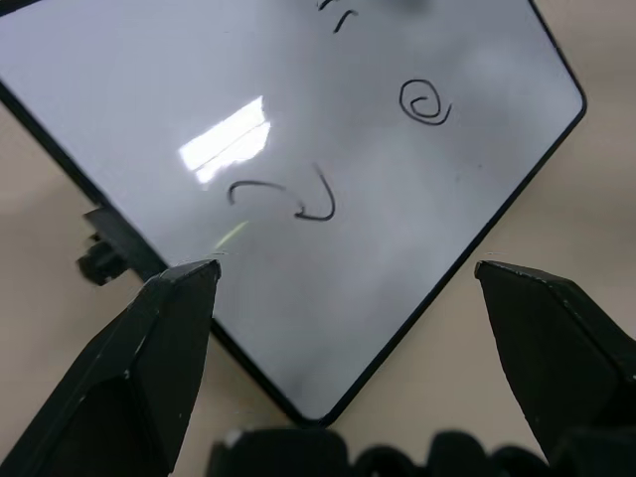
Operator: Measure how much further back the spot at pixel (327, 217) is relative to the spot at pixel (98, 94). Reply in plain English.
Robot: The spot at pixel (327, 217) is farther from the camera than the spot at pixel (98, 94) by 3.3 cm.
Operator: Estimate depth: the spot at pixel (407, 327). Reply in plain English.
Robot: The z-distance from the camera to the spot at pixel (407, 327) is 18.5 cm.
Operator: If I drew a straight line from the spot at pixel (196, 275) to the spot at pixel (98, 94), how long would it be? Reply in plain English.
Robot: The actual distance between the spot at pixel (196, 275) and the spot at pixel (98, 94) is close to 9.7 cm.
Operator: Measure the spot at pixel (588, 93) to the spot at pixel (327, 217), straight line. Reply in plain English.
Robot: From the spot at pixel (588, 93) to the spot at pixel (327, 217) it is 24.7 cm.
Operator: Who is nearer to the camera, the spot at pixel (588, 93) or the spot at pixel (534, 205)? Reply in plain English.
Robot: The nearer to the camera, of the spot at pixel (588, 93) and the spot at pixel (534, 205), is the spot at pixel (534, 205).
